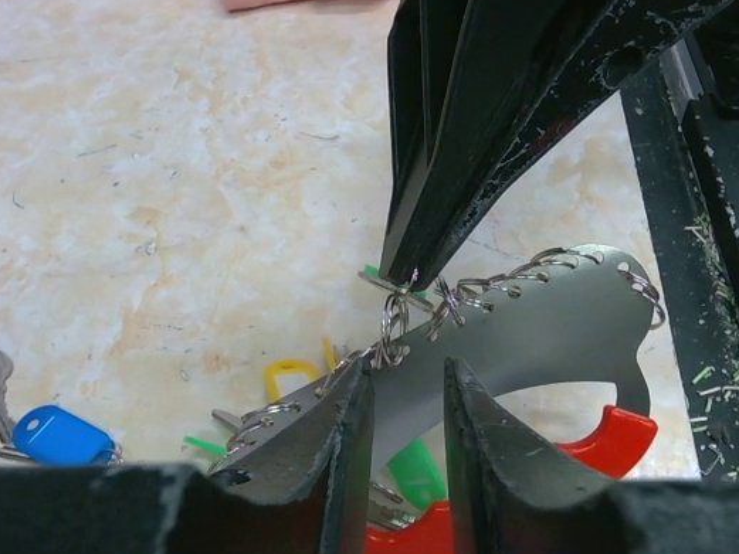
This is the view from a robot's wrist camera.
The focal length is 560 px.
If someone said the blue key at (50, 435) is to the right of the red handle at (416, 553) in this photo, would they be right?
no

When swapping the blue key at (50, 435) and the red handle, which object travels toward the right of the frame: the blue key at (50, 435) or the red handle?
the blue key

